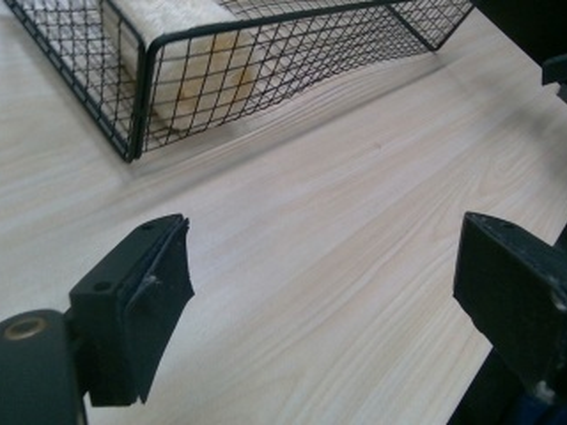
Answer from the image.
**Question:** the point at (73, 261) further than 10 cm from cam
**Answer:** yes

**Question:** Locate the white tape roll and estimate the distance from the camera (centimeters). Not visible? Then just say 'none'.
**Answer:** none

